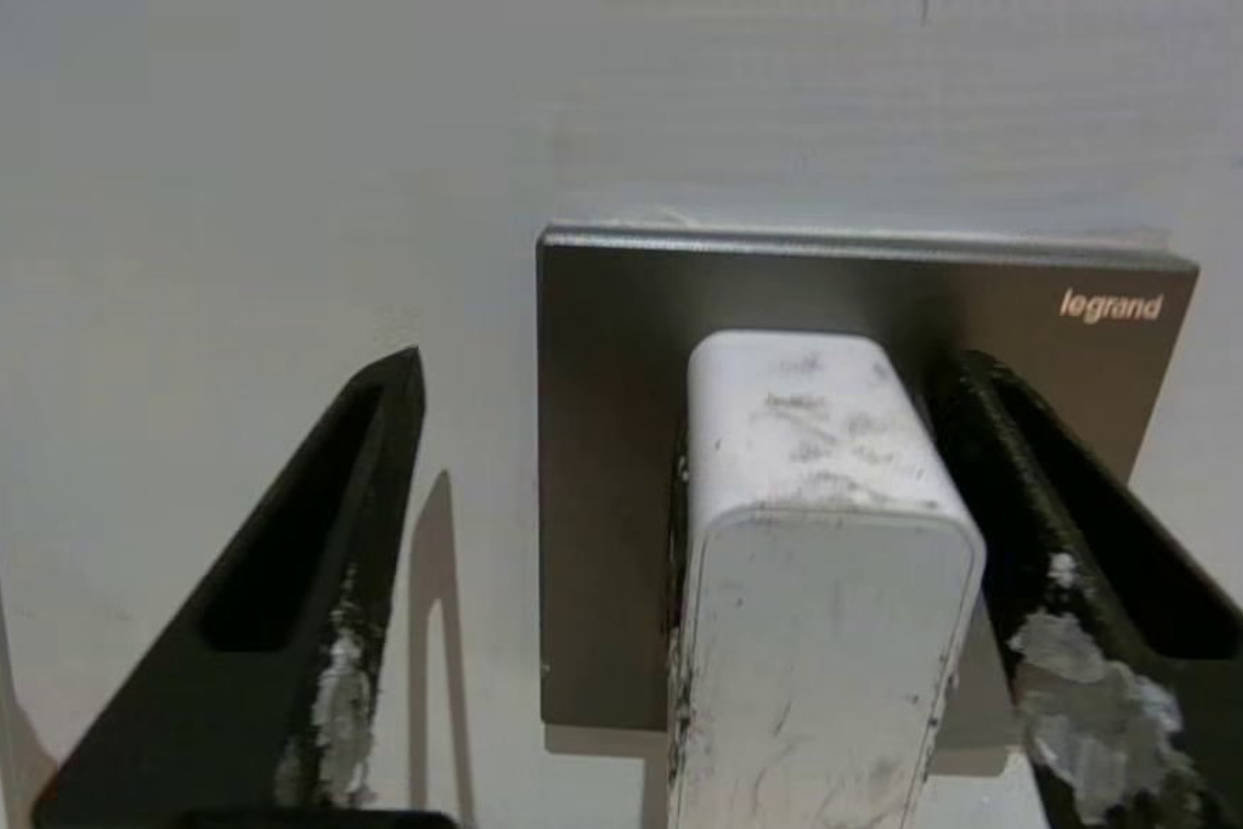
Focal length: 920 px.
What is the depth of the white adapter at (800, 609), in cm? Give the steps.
True size ≈ 3.0 cm
Edge pixels: (681, 602), (972, 621)
Apparent size = √((972 - 681)² + (621 - 602)²) = 292 px
Depth = focal length · true size / apparent size = 920 · 3.0 / 292 = 9.5 cm
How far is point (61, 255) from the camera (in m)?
0.14
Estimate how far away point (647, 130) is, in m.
0.13
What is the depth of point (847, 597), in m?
0.09
